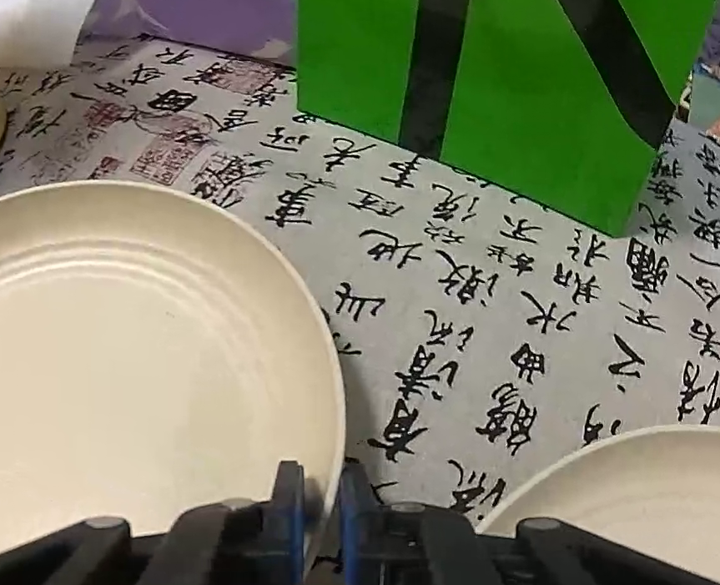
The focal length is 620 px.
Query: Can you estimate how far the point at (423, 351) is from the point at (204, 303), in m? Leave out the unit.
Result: 0.079
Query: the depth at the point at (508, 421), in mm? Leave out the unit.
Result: 206
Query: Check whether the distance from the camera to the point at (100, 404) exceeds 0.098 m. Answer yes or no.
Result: Yes
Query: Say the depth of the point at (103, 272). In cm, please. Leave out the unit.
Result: 20.7
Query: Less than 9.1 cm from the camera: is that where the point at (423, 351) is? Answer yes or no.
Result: No
